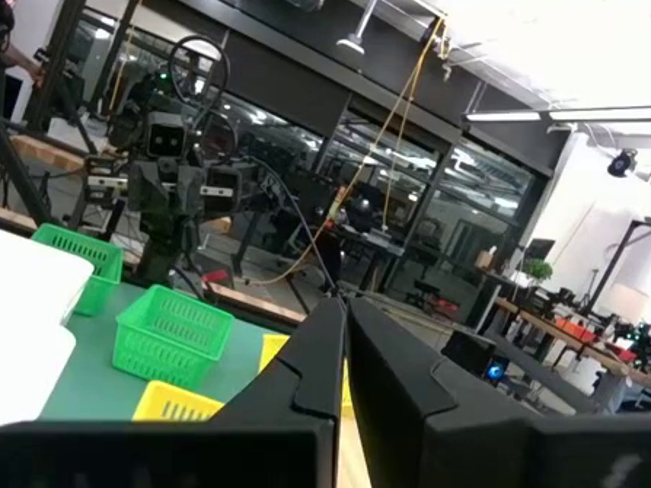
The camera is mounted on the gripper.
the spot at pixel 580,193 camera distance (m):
4.3
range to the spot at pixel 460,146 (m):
4.4
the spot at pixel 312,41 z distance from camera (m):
4.1
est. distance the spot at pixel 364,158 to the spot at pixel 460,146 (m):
0.9
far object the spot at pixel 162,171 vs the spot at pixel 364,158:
spot at pixel 364,158
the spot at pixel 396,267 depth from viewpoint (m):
4.3
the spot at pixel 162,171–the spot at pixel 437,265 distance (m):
4.1
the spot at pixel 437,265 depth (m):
4.4
